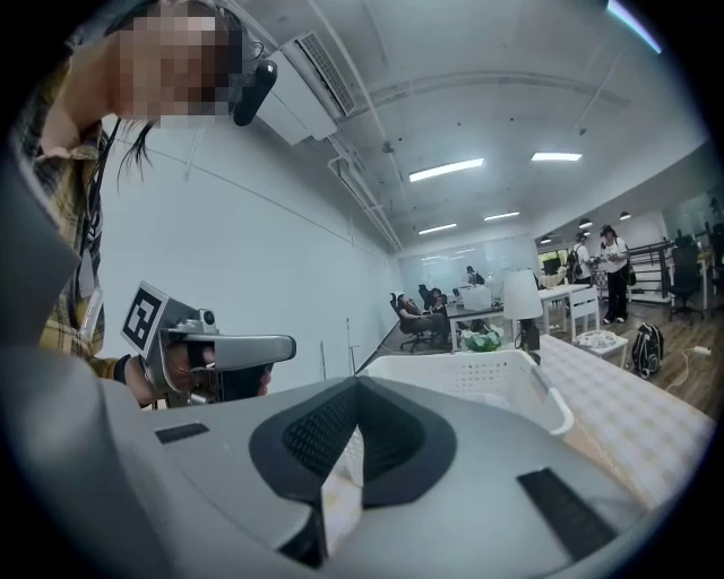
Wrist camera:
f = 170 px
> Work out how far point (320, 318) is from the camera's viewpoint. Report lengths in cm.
Depth: 168.9 cm.
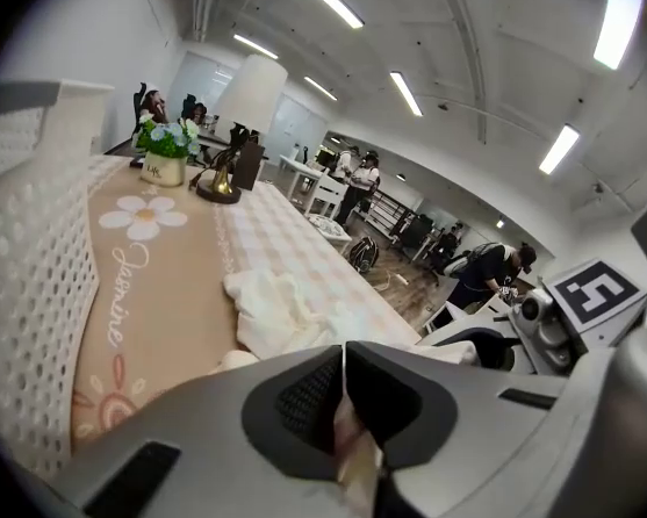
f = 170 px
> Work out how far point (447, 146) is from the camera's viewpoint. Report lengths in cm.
Depth: 294.7 cm.
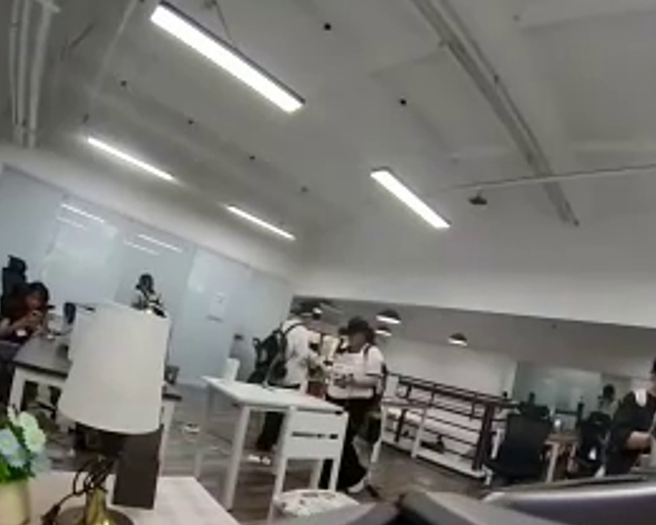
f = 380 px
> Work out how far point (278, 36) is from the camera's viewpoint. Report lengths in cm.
Depth: 294.8 cm.
